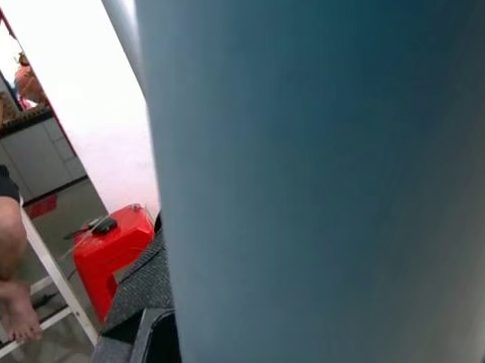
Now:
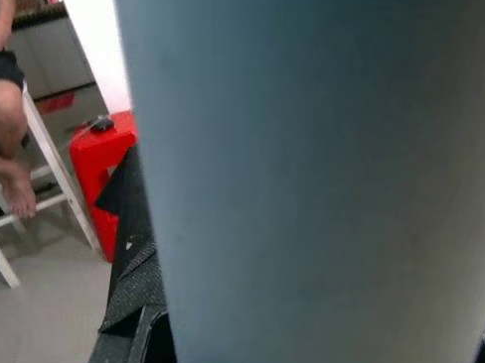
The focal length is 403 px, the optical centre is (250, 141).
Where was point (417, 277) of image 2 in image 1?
out of view
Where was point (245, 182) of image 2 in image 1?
out of view
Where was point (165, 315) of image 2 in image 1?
on the gripper
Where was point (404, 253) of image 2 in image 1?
out of view
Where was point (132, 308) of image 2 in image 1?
on the gripper
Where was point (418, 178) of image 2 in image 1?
out of view
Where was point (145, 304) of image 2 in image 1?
on the gripper
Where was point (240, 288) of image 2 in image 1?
out of view
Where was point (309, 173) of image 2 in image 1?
out of view
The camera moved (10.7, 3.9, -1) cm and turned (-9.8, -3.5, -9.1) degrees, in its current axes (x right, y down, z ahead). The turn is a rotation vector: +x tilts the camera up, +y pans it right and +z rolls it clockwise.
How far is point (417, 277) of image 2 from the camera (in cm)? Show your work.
In image 1: out of view, so can't triangulate
Estimated depth ~ 4.9 cm
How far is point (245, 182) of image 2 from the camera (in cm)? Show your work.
In image 1: out of view, so can't triangulate
Estimated depth ~ 4.4 cm
